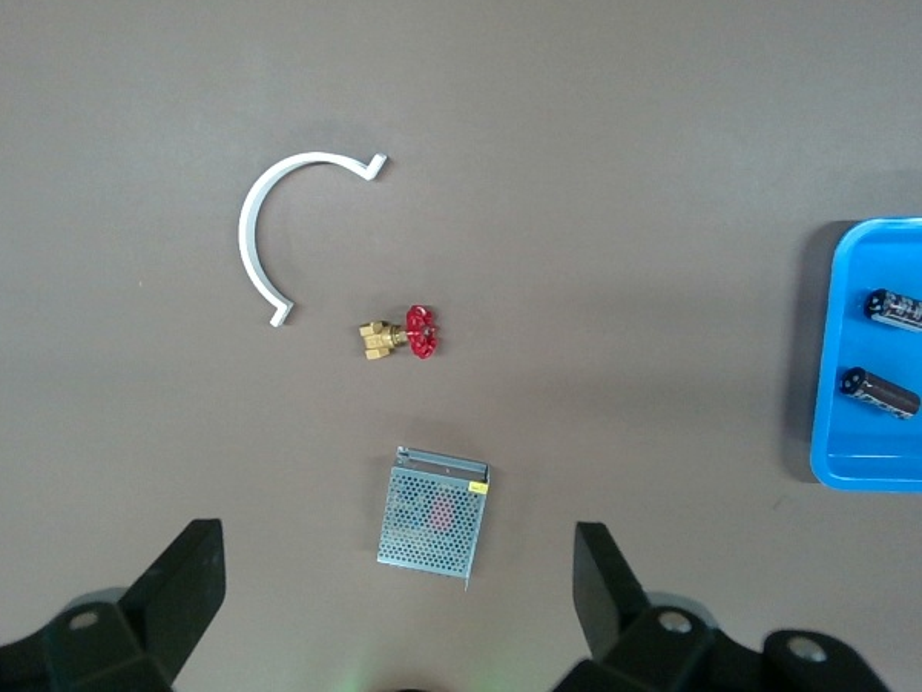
According to the wrist camera, the red valve sits relative to the claw's center line at 1.0 inches up.
The gripper's remaining advance to be level with the red valve is 15.9 inches.
